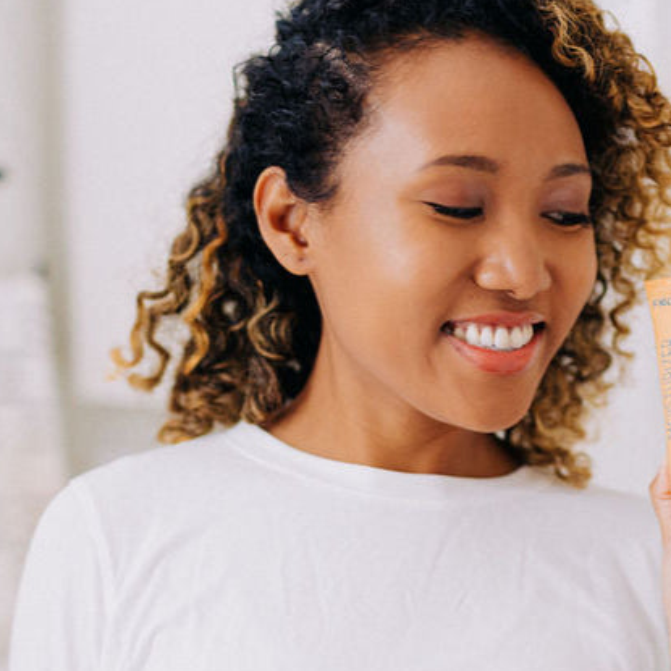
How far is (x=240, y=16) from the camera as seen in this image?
1100mm

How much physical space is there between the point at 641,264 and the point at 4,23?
0.65 metres

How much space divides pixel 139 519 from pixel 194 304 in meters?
0.16

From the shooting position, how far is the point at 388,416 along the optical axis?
2.27 feet

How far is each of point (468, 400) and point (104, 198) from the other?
2.11 ft

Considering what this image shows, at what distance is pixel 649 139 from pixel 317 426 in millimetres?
258

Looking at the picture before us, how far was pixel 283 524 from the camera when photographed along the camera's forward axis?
0.68 m

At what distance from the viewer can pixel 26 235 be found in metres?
1.20

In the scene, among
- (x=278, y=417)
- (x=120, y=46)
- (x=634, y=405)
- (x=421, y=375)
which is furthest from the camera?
(x=120, y=46)

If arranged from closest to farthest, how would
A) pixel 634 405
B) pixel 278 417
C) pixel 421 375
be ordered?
pixel 421 375 < pixel 278 417 < pixel 634 405

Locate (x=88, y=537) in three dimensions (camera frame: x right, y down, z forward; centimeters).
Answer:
(-14, 11, 68)

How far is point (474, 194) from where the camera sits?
1.98 ft

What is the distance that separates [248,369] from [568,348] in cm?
21

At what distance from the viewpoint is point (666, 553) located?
0.62 metres

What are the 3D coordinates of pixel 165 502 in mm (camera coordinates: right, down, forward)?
(-95, 94, 698)

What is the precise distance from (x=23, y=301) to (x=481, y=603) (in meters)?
0.63

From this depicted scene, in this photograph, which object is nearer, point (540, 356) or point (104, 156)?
point (540, 356)

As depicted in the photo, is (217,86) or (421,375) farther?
(217,86)

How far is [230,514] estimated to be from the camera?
686 mm

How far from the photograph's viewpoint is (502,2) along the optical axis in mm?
639

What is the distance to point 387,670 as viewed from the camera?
63cm

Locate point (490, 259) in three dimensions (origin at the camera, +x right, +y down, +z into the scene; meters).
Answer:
(0.08, -0.04, 0.60)
